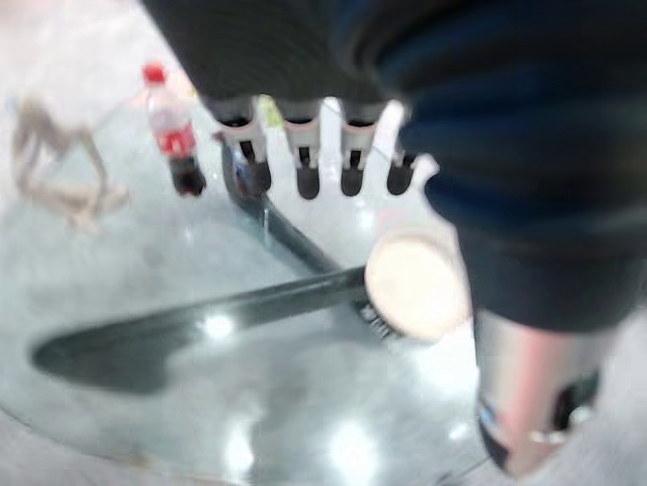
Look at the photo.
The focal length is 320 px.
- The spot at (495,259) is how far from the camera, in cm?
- 5.3cm
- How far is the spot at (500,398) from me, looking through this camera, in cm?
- 6.1cm
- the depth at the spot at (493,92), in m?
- 0.054m
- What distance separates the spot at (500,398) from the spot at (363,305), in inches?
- 18.1in
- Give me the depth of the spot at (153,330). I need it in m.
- 0.447m
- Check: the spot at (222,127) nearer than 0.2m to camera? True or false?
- true
